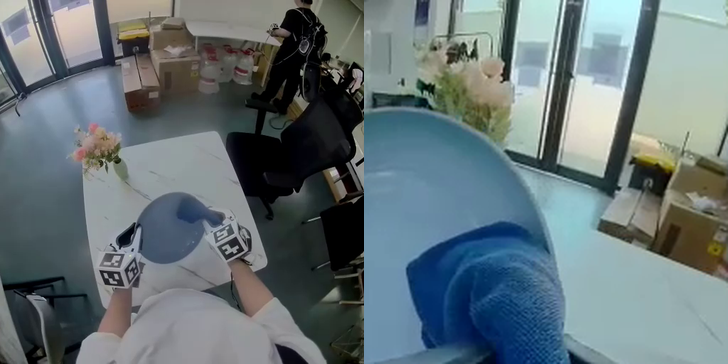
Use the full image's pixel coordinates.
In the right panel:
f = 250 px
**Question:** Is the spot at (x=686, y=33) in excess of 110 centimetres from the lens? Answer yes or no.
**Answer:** Yes.

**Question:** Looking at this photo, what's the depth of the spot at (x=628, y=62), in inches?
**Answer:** 96.4 inches.

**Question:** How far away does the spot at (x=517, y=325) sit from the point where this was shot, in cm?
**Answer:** 7.2 centimetres.

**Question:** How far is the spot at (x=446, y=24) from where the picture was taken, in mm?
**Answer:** 3117 millimetres.

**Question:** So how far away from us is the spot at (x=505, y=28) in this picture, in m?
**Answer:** 2.854 metres.

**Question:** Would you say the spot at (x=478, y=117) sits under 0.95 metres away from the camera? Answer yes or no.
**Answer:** Yes.

